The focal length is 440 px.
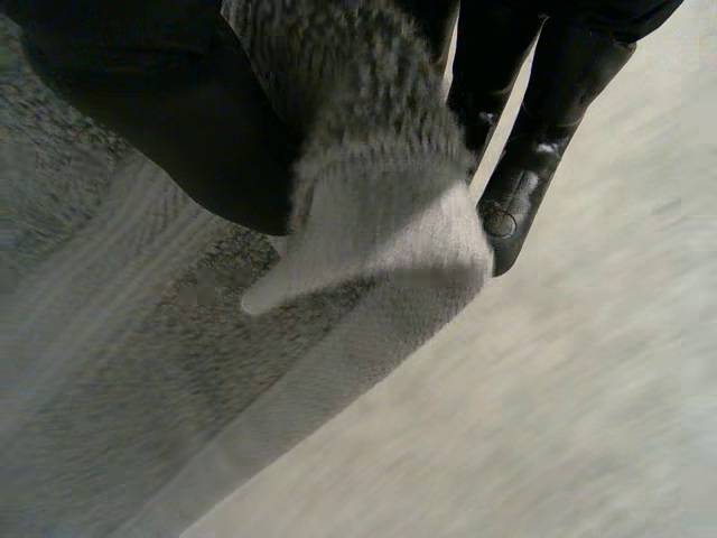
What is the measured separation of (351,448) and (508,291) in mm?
282

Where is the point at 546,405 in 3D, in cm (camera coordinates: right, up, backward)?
(24.9, -18.2, -57.0)

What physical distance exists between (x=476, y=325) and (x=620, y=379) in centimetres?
20.7

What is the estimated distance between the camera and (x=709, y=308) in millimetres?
582

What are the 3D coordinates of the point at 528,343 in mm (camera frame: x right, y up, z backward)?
(225, -101, -570)

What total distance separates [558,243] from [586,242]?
0.037 metres

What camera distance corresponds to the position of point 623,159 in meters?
0.570

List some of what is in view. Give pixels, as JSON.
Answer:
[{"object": "towel", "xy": [369, 223]}]

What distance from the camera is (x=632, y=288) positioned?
576 millimetres

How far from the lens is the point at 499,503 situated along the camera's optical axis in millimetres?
563

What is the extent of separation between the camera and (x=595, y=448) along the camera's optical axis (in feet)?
1.876

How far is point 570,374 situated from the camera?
0.572 metres

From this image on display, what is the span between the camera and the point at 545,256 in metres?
0.570

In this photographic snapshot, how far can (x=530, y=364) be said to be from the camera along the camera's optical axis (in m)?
0.569

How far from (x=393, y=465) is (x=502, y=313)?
23.8 cm
